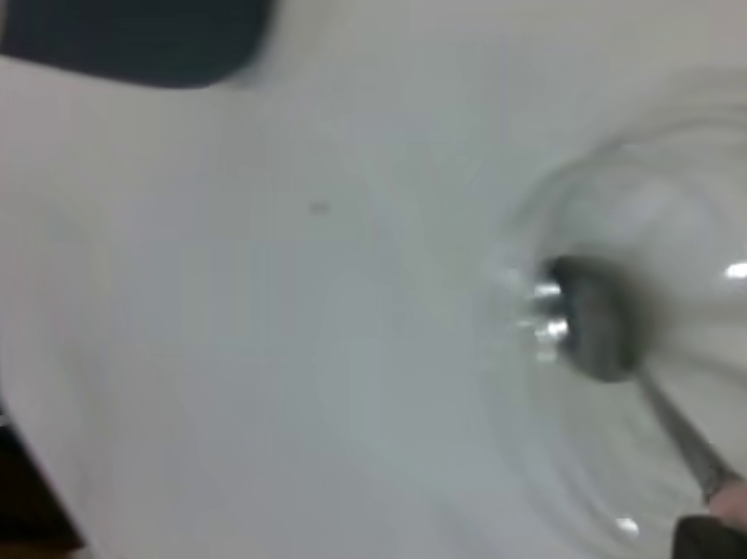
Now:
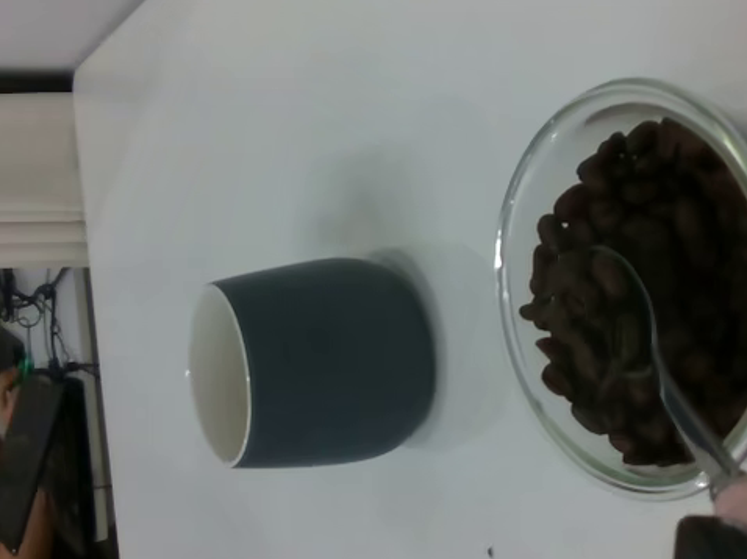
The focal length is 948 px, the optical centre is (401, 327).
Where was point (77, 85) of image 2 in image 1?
out of view
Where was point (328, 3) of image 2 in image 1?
out of view
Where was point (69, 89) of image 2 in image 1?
out of view
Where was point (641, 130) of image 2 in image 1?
out of view
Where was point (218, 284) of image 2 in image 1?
out of view
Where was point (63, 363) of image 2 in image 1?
out of view
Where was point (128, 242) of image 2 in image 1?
out of view
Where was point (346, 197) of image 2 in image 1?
out of view
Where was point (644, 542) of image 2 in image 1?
[470, 144]
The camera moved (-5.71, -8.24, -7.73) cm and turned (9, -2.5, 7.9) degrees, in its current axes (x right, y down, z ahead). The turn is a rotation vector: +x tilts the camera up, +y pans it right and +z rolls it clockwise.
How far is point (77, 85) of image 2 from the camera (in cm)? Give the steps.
In image 1: out of view, so can't triangulate
Depth by eye ≈ 91.6 cm
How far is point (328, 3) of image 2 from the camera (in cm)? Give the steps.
In image 1: out of view, so can't triangulate
Depth by eye ≈ 46.4 cm
